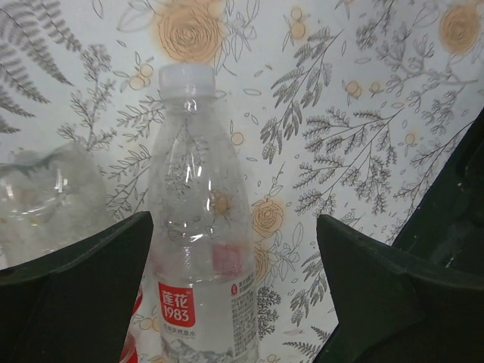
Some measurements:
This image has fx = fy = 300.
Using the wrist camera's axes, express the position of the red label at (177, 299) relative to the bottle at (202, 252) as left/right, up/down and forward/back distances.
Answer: left by 14 mm, down by 25 mm and back by 1 mm
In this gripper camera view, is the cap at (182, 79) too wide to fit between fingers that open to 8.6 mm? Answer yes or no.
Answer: yes
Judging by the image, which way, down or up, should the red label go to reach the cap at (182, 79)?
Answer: up
